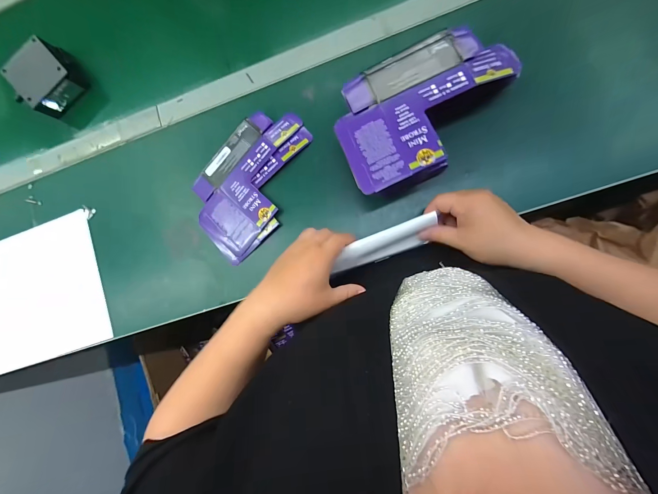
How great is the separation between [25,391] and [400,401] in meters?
1.338

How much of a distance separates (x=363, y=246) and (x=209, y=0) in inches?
29.06

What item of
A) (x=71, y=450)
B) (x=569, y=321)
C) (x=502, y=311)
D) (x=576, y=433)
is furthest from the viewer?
(x=71, y=450)

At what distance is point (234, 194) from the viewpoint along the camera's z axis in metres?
0.403

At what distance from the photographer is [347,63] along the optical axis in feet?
1.315

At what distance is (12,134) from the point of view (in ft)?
2.377

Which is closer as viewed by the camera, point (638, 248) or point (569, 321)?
point (569, 321)

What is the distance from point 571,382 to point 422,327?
87 mm

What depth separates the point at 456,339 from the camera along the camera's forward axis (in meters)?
0.209

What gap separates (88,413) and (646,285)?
5.238ft

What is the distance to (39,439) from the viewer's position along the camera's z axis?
95.2cm

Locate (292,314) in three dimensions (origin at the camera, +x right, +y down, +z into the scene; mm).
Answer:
(-39, 71, 290)

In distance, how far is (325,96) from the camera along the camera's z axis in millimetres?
407

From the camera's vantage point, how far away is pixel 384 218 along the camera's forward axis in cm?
38.9

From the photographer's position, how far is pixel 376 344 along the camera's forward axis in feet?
0.682

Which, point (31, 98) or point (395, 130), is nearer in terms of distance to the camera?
point (395, 130)

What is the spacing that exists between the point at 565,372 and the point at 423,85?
0.299 metres

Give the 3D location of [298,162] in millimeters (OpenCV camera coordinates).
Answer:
(-45, -122, 402)

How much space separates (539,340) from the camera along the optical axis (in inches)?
6.89

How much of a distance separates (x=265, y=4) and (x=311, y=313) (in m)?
0.835

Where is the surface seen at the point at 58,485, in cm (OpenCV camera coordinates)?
(-96.2, 84.7, 98.2)

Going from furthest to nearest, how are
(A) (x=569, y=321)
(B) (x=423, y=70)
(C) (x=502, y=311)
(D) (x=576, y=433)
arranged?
(B) (x=423, y=70)
(A) (x=569, y=321)
(C) (x=502, y=311)
(D) (x=576, y=433)

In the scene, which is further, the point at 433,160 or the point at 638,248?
the point at 638,248
